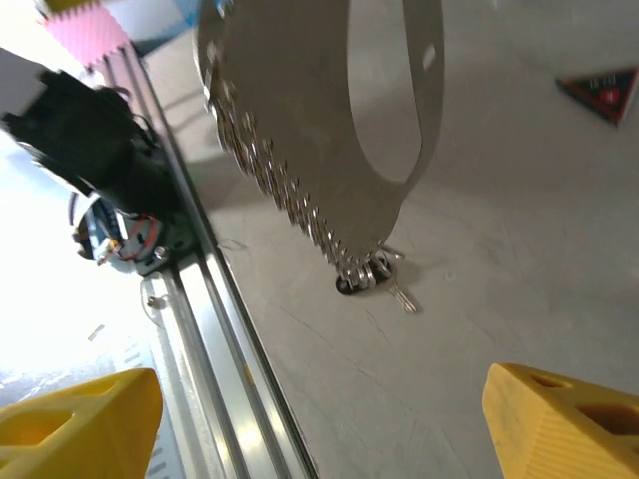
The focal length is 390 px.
Of the spot at (514, 303) and the spot at (285, 252), the more remote from the camera is the spot at (285, 252).
When the spot at (591, 423) and the spot at (625, 229) are compared by distance to the camera, the closer is the spot at (591, 423).
Measured from the camera, the spot at (449, 91) is 38.9 centimetres away.
The z-distance from the camera to the spot at (426, 181) is 35.5 centimetres.
From the viewpoint of this photo, the spot at (83, 323) is 39.7 centimetres away.
Taking depth into account, the spot at (591, 423) and the spot at (285, 252) are 31.1 centimetres apart.
